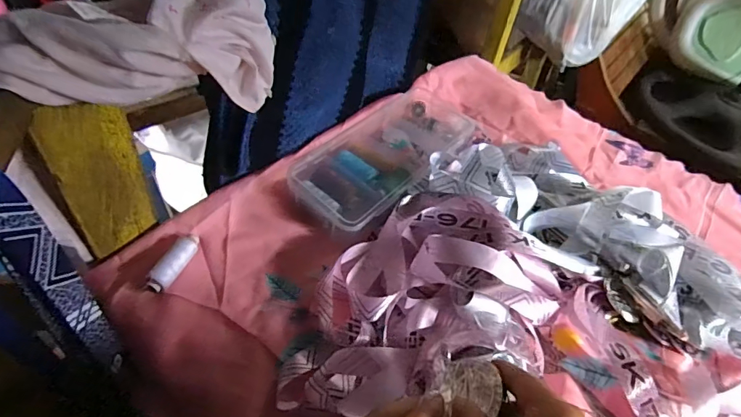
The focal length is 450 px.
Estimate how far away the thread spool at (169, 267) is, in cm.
42.1
